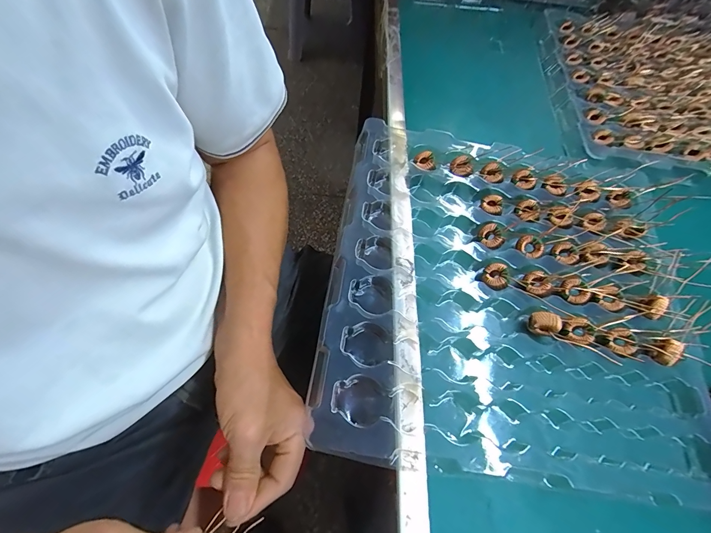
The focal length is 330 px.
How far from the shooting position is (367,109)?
0.984m

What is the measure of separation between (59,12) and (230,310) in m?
0.215

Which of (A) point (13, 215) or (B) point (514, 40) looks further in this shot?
(B) point (514, 40)

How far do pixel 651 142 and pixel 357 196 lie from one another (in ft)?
1.112

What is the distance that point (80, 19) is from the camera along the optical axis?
0.498 feet

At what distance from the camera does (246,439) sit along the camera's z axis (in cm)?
24.7

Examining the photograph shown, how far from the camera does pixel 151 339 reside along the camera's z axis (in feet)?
0.868

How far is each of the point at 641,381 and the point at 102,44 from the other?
15.69 inches

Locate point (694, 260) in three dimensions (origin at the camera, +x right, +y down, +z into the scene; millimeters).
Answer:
(278, -5, 273)

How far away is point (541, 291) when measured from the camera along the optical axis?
0.268 m

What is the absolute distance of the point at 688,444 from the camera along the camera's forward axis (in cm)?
23.5

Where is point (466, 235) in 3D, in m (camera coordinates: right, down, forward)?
(0.099, -0.028, 0.295)

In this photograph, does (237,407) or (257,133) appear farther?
(257,133)

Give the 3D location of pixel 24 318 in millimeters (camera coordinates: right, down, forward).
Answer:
(-186, 29, 186)

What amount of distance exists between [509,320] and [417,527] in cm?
15.9

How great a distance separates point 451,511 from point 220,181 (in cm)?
33.5

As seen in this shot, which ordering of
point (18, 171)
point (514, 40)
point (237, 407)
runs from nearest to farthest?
point (18, 171) < point (237, 407) < point (514, 40)

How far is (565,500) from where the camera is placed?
8.53 inches

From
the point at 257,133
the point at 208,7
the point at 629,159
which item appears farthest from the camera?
the point at 629,159

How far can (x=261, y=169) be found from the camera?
35.2 cm

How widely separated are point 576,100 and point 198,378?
52.5 centimetres

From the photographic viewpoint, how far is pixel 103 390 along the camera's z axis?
24.5cm

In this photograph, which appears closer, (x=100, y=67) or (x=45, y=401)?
(x=100, y=67)
